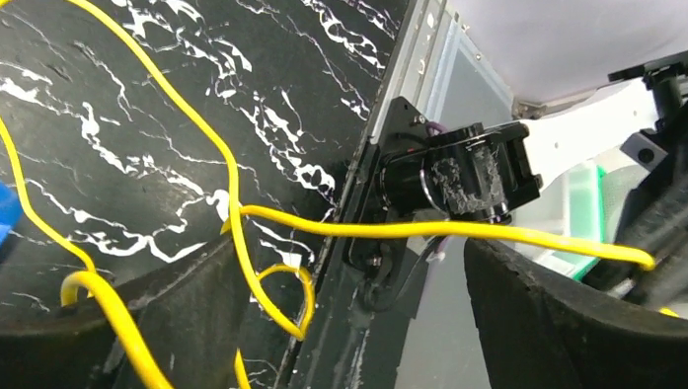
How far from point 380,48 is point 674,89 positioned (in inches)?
12.06

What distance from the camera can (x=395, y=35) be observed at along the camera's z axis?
49.1 centimetres

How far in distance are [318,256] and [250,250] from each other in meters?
0.07

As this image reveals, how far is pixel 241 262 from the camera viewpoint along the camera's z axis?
0.14 meters

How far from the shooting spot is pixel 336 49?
424 mm

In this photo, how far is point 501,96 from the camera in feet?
2.12

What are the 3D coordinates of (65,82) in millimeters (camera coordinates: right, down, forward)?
(-172, -70, 268)

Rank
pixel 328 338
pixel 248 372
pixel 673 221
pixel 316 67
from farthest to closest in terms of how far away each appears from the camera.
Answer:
pixel 316 67 > pixel 328 338 > pixel 248 372 > pixel 673 221

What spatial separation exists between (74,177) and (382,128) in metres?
0.28

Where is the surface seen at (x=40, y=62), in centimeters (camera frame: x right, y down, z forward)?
(-18.2, -7.9, 26.0)

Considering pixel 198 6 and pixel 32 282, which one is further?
pixel 198 6

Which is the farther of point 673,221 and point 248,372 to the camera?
point 248,372

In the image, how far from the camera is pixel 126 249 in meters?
0.28

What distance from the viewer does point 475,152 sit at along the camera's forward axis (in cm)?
32.7

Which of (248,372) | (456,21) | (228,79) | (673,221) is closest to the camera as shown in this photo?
(673,221)

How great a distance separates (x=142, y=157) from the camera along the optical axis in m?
0.29

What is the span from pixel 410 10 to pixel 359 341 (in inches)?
15.62

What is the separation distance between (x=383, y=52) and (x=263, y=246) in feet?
0.86

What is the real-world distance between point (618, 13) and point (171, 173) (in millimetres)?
541

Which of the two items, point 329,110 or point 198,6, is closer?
point 198,6

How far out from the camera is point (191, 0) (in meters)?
0.33

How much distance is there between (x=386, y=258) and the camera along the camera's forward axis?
407 mm

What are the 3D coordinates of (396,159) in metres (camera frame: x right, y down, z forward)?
(0.051, -0.034, 0.409)
